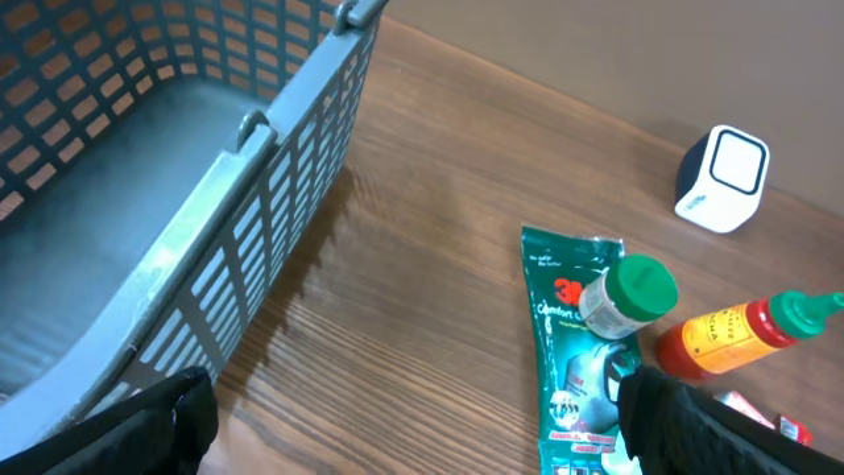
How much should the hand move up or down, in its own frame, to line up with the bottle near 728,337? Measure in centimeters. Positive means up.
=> -19.1
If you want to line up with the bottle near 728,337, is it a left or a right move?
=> right
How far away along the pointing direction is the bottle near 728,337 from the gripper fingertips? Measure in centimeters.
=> 25.2
